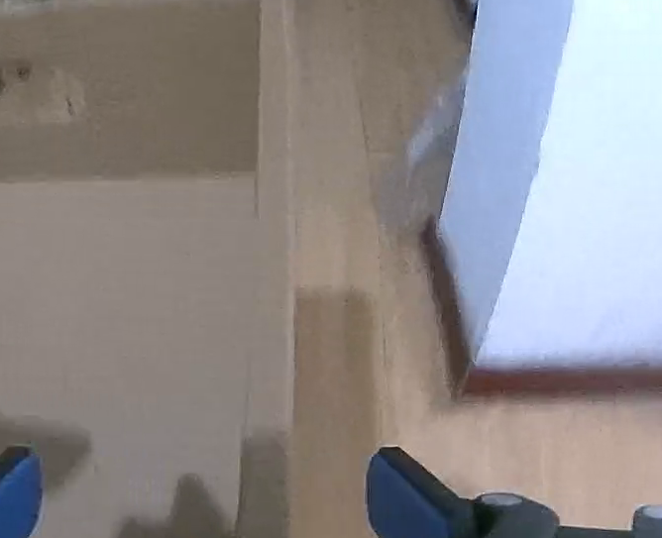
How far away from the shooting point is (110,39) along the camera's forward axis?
1.174 ft

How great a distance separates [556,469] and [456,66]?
96.9cm

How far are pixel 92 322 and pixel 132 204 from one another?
8.3cm

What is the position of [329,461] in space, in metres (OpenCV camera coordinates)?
(0.002, 0.249, 0.946)

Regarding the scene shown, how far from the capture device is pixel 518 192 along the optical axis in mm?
791

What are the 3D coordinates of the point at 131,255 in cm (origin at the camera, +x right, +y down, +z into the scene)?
(-10.4, -0.8, 38.1)

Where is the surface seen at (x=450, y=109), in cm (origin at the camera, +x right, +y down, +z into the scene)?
(19.1, -24.8, 113.7)

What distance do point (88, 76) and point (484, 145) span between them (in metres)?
0.626

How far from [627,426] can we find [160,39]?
895 millimetres

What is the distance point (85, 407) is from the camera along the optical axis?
0.319 metres

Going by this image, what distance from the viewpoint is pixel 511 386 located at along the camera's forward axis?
1.006 metres

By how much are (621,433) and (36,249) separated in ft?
2.899

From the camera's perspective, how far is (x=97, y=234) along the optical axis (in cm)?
39.0

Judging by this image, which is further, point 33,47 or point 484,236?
point 484,236

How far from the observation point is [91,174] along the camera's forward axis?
417 millimetres

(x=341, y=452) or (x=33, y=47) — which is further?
(x=341, y=452)

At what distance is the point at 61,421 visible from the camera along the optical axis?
313 millimetres

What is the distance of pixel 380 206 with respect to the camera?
4.126ft

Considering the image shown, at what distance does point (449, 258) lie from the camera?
1.098 metres

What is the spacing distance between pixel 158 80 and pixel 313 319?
0.747m
